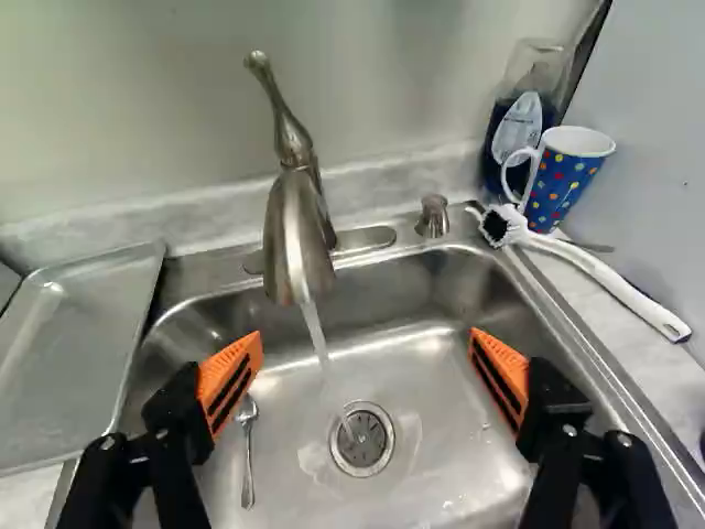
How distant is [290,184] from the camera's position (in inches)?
7.89

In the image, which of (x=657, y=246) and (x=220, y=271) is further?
(x=220, y=271)

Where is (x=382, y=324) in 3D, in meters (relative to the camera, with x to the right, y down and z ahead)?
(0.038, 0.099, 0.526)

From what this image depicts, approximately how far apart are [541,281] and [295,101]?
1.416ft

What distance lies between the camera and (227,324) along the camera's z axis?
431 millimetres

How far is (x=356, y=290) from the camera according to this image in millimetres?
454

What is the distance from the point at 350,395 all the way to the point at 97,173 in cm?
53.4

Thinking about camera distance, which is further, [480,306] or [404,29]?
[480,306]

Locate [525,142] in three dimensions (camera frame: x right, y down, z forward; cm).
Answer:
(24.4, -19.9, 39.2)

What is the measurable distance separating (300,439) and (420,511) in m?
0.216

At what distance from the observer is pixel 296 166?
0.316 meters

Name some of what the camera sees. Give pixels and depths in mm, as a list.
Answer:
- stainless steel basin [452, 419]: 450 mm

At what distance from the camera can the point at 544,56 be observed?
333mm

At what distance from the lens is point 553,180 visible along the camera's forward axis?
1.179 ft

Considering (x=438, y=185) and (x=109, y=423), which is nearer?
(x=109, y=423)

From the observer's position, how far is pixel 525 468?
0.394 metres

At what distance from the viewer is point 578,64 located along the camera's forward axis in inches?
14.54

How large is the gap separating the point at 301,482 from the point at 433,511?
20.6 centimetres
